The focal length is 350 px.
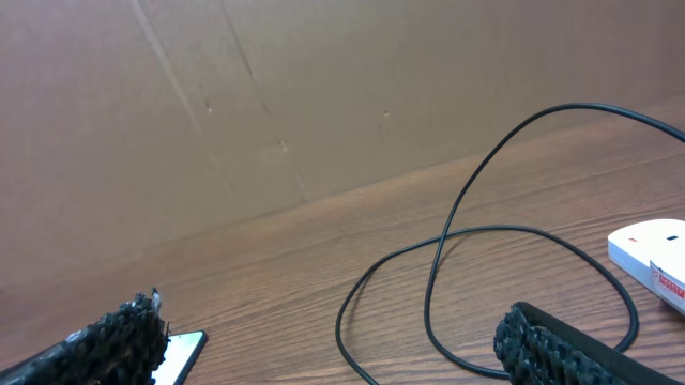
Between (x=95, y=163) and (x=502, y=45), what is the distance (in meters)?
0.758

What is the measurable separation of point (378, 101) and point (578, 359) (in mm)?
543

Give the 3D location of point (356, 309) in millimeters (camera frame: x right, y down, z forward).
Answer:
(19, 126, 367)

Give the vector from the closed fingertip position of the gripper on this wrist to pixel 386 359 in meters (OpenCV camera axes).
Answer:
(0.041, 0.112, 0.206)

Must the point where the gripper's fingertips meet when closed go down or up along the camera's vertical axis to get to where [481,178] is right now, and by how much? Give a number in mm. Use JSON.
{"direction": "up", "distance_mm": 54}

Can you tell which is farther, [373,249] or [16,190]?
[16,190]

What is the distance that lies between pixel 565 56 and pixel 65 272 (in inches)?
42.71

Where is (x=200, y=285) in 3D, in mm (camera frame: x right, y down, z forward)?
(-212, 144, 529)

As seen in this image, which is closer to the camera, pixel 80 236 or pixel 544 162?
pixel 544 162

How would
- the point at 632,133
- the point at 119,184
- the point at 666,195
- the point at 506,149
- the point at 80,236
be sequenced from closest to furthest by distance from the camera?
the point at 666,195, the point at 632,133, the point at 506,149, the point at 119,184, the point at 80,236

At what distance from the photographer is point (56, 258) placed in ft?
2.545

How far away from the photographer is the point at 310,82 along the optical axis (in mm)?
577

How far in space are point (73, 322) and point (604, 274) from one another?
0.735 m

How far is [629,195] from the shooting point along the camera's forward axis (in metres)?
0.372

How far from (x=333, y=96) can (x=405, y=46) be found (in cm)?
13.8

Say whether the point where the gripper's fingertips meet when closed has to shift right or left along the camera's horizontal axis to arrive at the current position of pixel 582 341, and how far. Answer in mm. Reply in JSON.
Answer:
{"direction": "right", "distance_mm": 49}

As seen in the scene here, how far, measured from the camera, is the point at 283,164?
63.9 cm

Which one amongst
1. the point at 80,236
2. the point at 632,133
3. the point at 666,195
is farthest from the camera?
the point at 80,236

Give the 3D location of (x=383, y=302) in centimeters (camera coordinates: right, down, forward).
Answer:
(4.6, 11.6, 36.3)

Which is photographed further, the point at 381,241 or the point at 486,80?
the point at 486,80

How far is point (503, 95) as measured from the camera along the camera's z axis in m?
0.556

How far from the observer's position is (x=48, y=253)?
773 mm

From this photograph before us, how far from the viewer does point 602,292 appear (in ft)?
0.933

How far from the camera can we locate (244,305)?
1.456 ft

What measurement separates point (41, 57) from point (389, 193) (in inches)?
25.40

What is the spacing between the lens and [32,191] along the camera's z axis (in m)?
0.708

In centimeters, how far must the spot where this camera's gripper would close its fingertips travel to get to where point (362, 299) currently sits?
29.6
